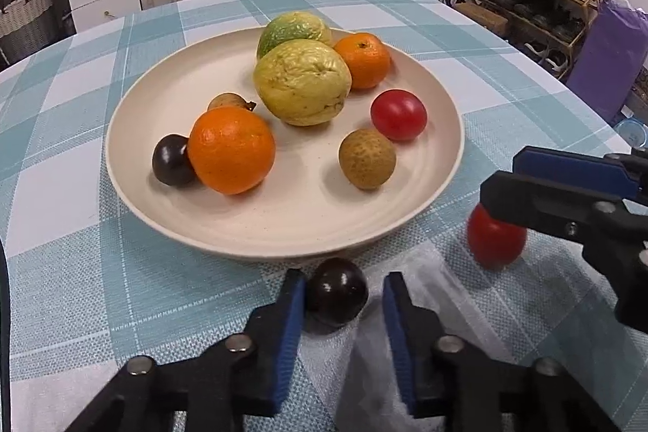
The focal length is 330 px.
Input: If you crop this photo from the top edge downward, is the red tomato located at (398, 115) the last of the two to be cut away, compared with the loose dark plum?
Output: no
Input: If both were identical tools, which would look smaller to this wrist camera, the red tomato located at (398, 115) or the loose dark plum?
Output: the red tomato
